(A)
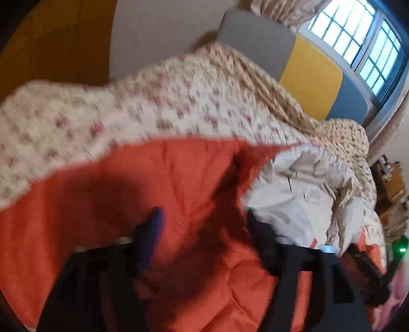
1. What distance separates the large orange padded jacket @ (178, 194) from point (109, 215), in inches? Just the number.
2.5
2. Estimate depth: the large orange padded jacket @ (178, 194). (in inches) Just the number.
5.3
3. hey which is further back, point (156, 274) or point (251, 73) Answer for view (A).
point (251, 73)
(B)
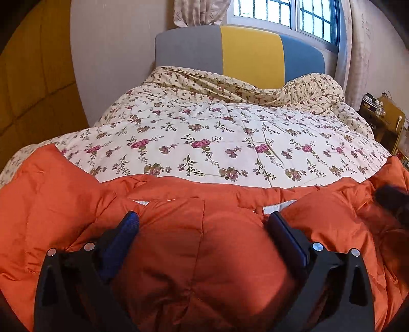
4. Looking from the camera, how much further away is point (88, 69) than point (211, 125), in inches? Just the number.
23.4
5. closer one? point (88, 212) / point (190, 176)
point (88, 212)
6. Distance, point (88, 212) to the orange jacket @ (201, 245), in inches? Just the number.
3.8
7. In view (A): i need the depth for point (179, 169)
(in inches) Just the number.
5.7
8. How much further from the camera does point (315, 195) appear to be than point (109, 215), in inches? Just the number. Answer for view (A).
5.0
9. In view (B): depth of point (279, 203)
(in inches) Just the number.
5.1
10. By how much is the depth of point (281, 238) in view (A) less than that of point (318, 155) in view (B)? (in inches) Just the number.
6.2
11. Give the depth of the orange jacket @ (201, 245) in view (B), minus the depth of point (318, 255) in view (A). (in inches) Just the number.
1.4
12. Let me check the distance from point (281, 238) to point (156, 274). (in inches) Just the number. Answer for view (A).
3.6
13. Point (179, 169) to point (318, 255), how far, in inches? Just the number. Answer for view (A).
5.1
